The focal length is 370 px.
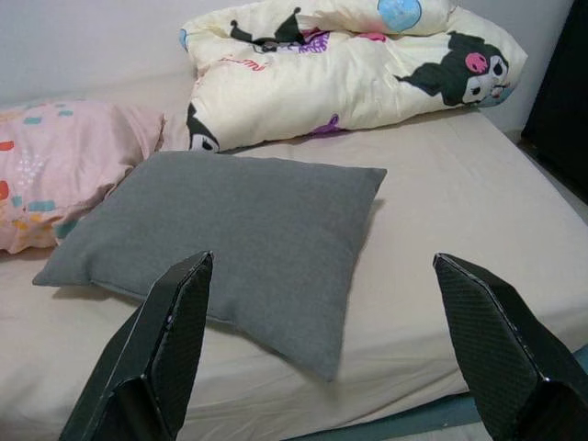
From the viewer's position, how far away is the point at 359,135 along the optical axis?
29.25 inches

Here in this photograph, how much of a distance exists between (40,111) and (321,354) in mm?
608

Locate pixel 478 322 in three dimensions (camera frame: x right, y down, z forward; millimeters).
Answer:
(43, 25, 87)

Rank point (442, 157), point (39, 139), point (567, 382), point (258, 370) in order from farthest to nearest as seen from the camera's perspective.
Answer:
1. point (442, 157)
2. point (39, 139)
3. point (258, 370)
4. point (567, 382)

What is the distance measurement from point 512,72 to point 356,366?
63.3cm

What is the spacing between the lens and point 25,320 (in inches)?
20.02

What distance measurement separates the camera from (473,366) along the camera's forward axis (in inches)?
3.53

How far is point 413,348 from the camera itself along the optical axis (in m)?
0.448

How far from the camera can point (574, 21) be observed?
1.036 m

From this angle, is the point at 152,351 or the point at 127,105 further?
the point at 127,105

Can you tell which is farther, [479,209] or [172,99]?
[172,99]

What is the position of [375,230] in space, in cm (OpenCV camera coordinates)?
(12.2, 1.9, 56.4)

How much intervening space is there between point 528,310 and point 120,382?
0.082m

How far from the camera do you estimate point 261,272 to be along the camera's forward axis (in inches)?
16.16

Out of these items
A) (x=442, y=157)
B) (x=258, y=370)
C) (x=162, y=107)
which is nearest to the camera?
(x=258, y=370)

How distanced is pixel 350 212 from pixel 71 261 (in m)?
0.362

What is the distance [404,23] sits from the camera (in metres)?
0.763

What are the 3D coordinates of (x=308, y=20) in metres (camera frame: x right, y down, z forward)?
(0.030, -0.431, 0.808)

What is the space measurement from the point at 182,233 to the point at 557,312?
0.479 meters

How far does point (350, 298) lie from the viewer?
482mm

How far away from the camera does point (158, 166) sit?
544mm

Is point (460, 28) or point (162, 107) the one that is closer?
point (460, 28)

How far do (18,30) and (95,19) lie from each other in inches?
6.91
